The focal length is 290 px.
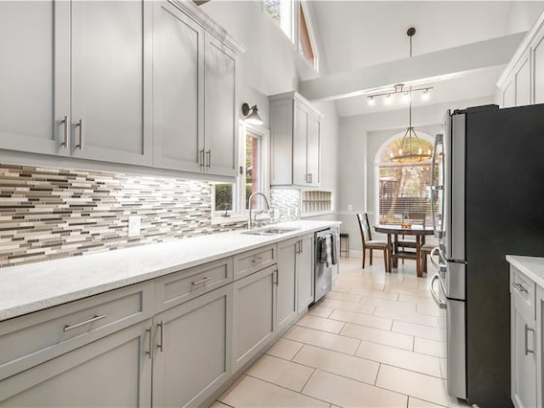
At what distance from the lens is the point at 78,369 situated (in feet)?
3.53

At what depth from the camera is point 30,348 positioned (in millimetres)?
942

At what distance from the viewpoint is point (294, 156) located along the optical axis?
3.76 meters

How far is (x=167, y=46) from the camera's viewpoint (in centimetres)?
181

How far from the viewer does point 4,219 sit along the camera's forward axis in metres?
1.35

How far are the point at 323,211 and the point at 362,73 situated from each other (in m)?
2.55

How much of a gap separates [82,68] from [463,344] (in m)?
2.63

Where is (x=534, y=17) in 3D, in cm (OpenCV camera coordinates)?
(301, -214, 339)

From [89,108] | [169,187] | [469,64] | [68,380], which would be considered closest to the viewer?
[68,380]

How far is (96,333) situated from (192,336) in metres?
0.58

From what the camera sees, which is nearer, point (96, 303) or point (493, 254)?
point (96, 303)

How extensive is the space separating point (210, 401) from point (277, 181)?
8.27 ft

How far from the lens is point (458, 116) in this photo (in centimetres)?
189

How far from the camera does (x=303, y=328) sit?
9.61 feet

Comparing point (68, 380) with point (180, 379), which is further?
point (180, 379)

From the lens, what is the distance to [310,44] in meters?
5.30

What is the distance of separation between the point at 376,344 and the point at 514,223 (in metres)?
1.50

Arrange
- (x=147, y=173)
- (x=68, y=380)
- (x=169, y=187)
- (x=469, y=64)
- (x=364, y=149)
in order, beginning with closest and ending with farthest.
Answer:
(x=68, y=380), (x=147, y=173), (x=169, y=187), (x=469, y=64), (x=364, y=149)

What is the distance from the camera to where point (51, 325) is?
0.99 metres

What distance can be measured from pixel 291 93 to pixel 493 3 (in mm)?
3456

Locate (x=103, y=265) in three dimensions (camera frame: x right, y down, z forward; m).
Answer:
(-0.83, 0.30, 1.44)

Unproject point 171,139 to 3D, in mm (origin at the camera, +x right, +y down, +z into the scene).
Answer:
(-635, -410, 1863)

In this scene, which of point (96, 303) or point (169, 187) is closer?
point (96, 303)
